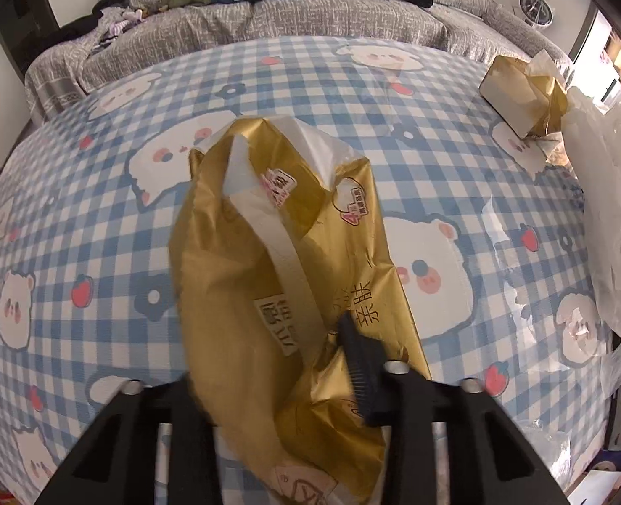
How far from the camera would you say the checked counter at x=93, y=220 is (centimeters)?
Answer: 14.9
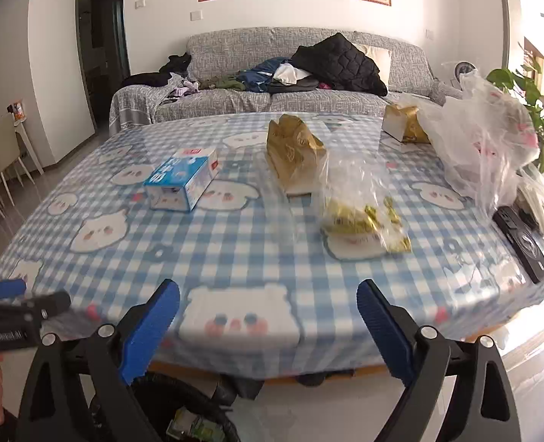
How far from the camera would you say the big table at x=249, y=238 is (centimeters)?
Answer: 25.0
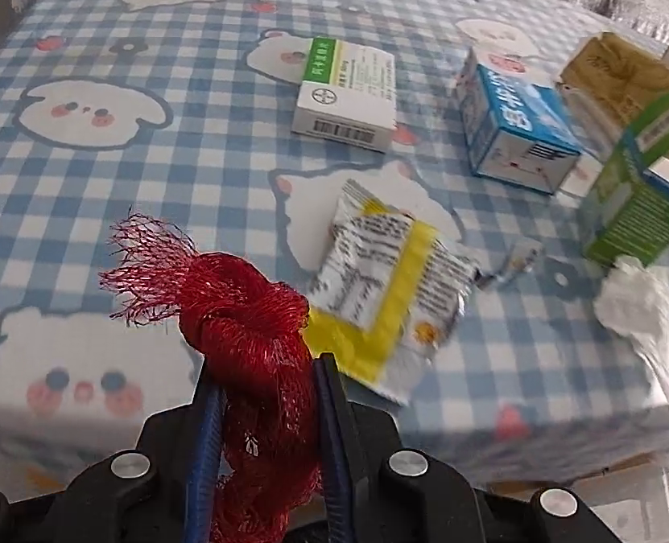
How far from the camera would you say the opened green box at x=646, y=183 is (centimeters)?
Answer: 23.5
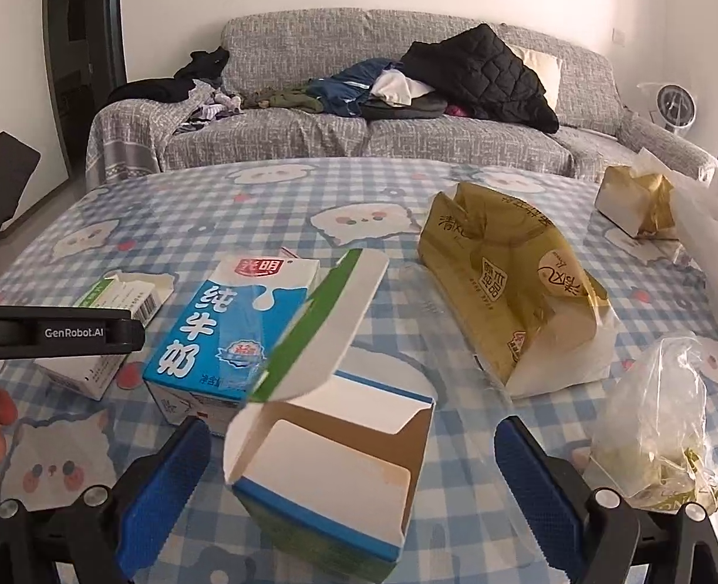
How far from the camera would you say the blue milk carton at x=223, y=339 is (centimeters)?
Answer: 16.3
